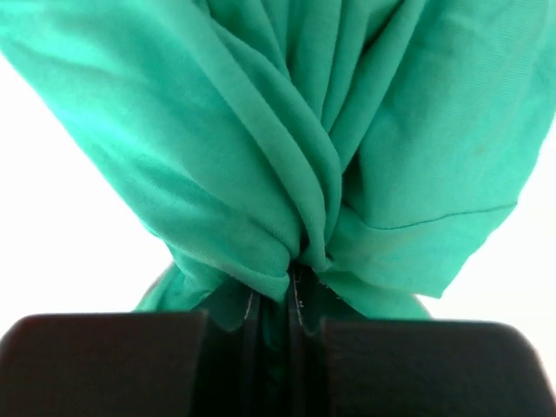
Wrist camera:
- farther one between the surface at (30, 383) and the surface at (220, 238): the surface at (220, 238)
- depth at the surface at (470, 240): 14.2 cm
- depth reading for the surface at (108, 123): 10.1 cm
- d(the surface at (261, 82), the surface at (132, 80)): 3.7 cm
- distance between the surface at (108, 123) and the surface at (470, 240): 14.4 cm
- camera depth of the surface at (148, 209): 10.9 cm
